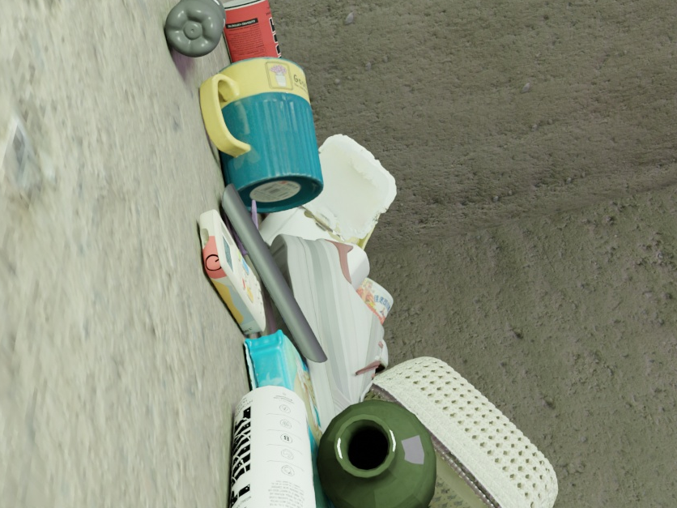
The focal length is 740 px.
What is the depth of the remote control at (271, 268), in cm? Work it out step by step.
Edge pixels: (224, 189), (318, 362)
Actual span parallel to the image plane ≈ 14.5 cm
Apparent span = √((318 - 224)² + (362 - 189)²) = 197 px
Distance = focal length × actual span / apparent span = 740 × 14.5 / 197 = 54.5 cm
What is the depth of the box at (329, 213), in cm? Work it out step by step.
Edge pixels: (350, 137), (267, 243)
Actual span parallel to the image plane ≈ 13.0 cm
Apparent span = √((350 - 267)² + (243 - 137)²) = 135 px
Distance = focal length × actual span / apparent span = 740 × 13.0 / 135 = 71.3 cm
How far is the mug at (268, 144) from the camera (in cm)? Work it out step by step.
Edge pixels: (249, 58), (278, 211)
Actual span parallel to the image plane ≈ 12.7 cm
Apparent span = √((278 - 249)² + (211 - 58)²) = 156 px
Distance = focal length × actual span / apparent span = 740 × 12.7 / 156 = 60.2 cm
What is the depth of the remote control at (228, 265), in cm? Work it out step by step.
Edge pixels: (198, 218), (264, 330)
Actual span parallel to the image plane ≈ 8.4 cm
Apparent span = √((264 - 198)² + (330 - 218)²) = 130 px
Distance = focal length × actual span / apparent span = 740 × 8.4 / 130 = 47.8 cm
